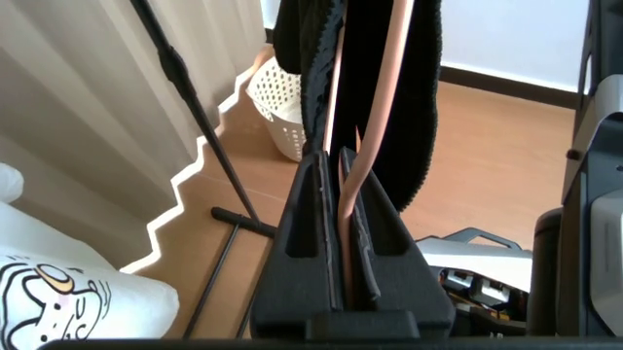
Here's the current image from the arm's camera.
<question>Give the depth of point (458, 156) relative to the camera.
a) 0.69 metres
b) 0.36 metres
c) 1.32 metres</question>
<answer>c) 1.32 metres</answer>
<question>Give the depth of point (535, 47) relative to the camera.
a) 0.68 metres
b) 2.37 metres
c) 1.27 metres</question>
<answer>c) 1.27 metres</answer>
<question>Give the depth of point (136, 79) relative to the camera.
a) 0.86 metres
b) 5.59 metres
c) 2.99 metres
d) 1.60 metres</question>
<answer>a) 0.86 metres</answer>
